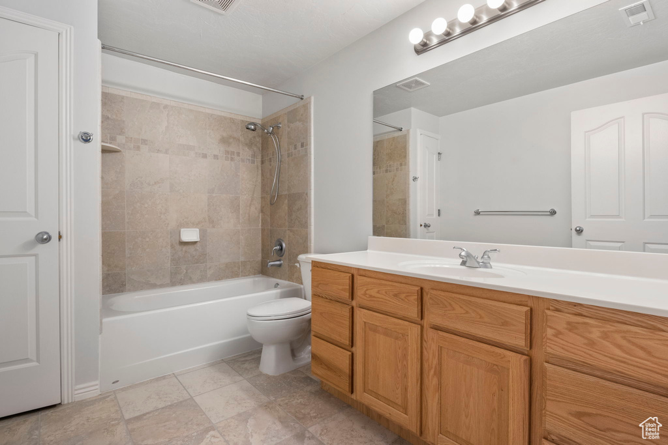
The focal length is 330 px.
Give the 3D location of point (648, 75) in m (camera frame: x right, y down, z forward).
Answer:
(1.17, -0.55, 1.24)

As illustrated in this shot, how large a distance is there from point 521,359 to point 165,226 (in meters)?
2.79

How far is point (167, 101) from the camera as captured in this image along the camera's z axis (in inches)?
114

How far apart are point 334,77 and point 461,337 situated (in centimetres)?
210

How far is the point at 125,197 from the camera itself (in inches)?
106

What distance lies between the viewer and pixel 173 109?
292cm

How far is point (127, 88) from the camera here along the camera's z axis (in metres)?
2.69

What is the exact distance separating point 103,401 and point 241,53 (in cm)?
250

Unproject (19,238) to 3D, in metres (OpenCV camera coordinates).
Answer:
(-1.61, 0.08, 1.70)

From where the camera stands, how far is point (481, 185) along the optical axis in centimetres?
172

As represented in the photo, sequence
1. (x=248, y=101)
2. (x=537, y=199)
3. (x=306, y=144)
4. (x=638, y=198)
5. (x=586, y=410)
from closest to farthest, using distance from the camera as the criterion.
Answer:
(x=586, y=410), (x=638, y=198), (x=537, y=199), (x=306, y=144), (x=248, y=101)

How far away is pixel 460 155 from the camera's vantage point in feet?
5.87

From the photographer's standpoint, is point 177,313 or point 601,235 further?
point 177,313

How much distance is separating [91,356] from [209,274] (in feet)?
4.21

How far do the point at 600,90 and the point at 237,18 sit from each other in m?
2.02

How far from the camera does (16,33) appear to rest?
5.54ft

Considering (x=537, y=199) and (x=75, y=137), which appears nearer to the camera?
(x=537, y=199)

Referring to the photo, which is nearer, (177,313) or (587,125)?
(587,125)

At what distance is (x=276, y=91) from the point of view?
2.71 metres

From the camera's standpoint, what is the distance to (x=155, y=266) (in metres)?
2.83

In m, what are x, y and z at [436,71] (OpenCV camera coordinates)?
(0.58, -0.85, 1.88)

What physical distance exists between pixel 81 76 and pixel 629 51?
8.56 ft

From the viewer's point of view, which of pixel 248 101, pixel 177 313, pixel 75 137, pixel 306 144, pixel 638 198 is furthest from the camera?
pixel 248 101
